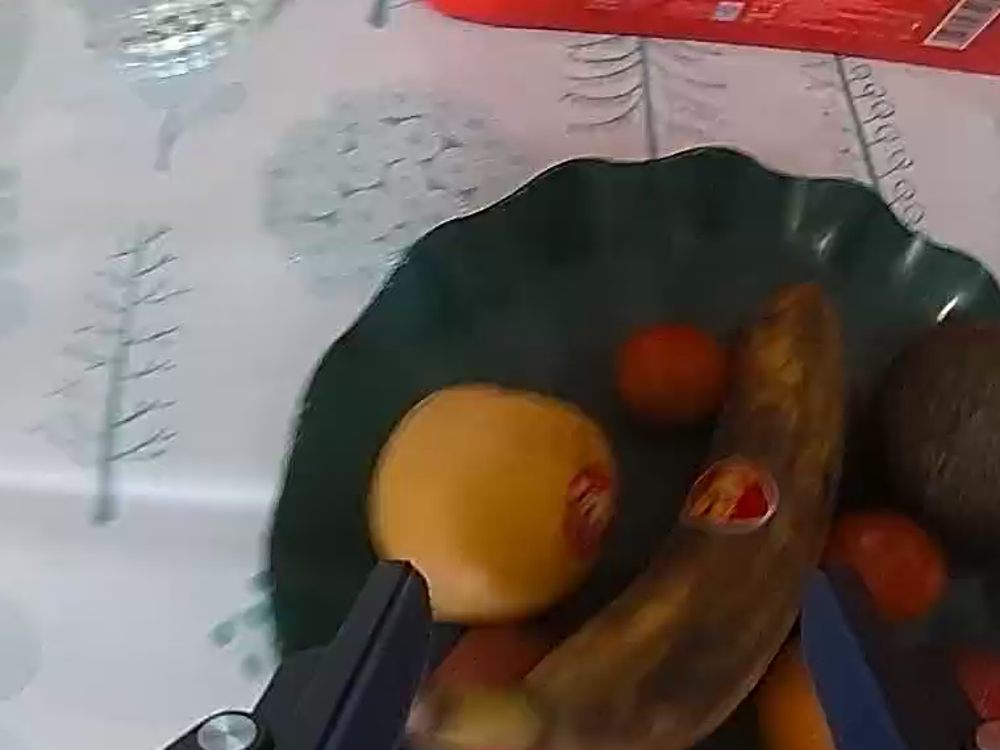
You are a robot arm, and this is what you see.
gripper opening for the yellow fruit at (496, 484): 2.0 in
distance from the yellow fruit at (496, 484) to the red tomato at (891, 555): 3.9 in
